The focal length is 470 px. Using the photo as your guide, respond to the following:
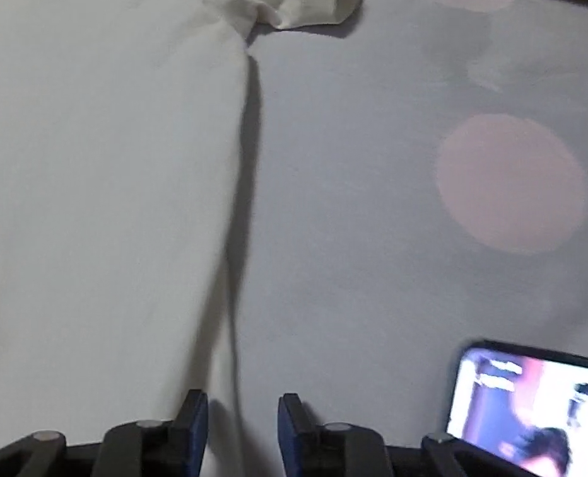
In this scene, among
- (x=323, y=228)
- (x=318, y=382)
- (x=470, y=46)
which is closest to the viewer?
(x=318, y=382)

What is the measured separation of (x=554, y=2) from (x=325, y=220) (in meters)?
0.205

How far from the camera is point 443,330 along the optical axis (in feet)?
0.527

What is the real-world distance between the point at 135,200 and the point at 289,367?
101 millimetres

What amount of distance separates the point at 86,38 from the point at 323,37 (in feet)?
0.483

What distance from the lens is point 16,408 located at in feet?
0.547

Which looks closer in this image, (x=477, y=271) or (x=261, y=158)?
(x=477, y=271)

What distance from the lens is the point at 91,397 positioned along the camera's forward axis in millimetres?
165

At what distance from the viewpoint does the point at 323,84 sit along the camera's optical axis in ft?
0.706

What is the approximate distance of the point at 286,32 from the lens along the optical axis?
9.23 inches

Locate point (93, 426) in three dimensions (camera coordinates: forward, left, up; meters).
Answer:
(0.159, 0.077, -0.072)

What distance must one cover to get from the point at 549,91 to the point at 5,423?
295 mm

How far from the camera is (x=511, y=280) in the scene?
0.165m

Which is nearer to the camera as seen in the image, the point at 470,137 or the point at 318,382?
the point at 318,382

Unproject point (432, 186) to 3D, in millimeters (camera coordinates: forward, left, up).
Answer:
(185, -56, 22)

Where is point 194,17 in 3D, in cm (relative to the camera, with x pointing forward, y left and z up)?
(24.2, 5.3, 12.6)

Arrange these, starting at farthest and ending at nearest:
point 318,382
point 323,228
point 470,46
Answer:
point 470,46, point 323,228, point 318,382

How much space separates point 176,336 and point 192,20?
177 millimetres

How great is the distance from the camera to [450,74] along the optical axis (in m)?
0.209

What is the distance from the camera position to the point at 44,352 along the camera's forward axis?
0.176m

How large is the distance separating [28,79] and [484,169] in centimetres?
26.4

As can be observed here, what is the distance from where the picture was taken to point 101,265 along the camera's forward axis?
18.9cm

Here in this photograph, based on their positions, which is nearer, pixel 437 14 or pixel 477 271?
pixel 477 271
